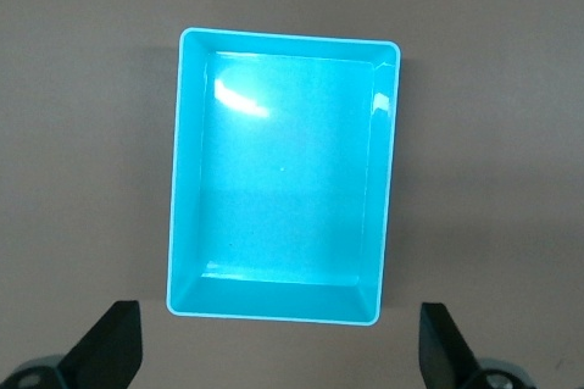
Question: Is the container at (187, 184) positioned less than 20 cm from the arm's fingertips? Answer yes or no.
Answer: No.

